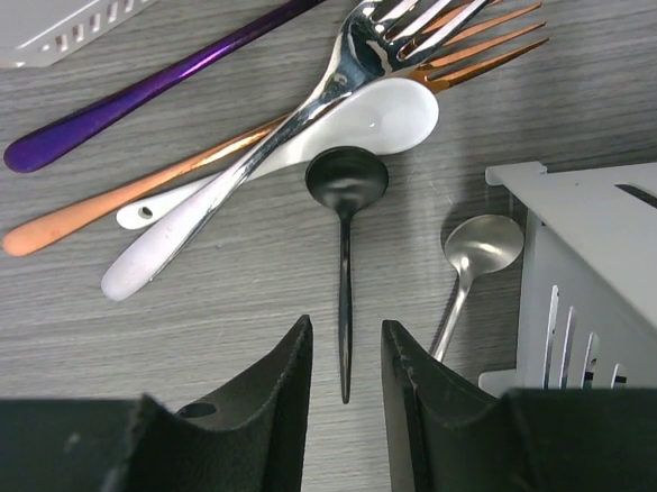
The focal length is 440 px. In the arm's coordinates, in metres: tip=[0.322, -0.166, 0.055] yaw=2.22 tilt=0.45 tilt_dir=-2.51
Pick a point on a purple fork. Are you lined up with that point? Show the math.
Purple fork: pixel (46, 145)
Spot straight below the gripper: (350, 278)
Gap right in the image ≈ -0.109 m
Gap up in the image ≈ 0.054 m
Image right, in the arm's axes = (cos(yaw), sin(yaw)) = (cos(2.22), sin(2.22)) = (-0.605, 0.797)
Image up, in the arm's axes = (-sin(yaw), cos(yaw)) = (-0.797, -0.605)
Move = gap right × image right + gap up × image up = -0.109 × (-0.605, 0.797) + 0.054 × (-0.797, -0.605) = (0.023, -0.120) m
Goal = tip + move = (0.322, -0.166) + (0.023, -0.120) = (0.345, -0.286) m
Length of the move = √(0.023² + (-0.120)²) = 0.122 m
Lined up (within 0.02 m)? 0.122 ≥ 0.02, so no
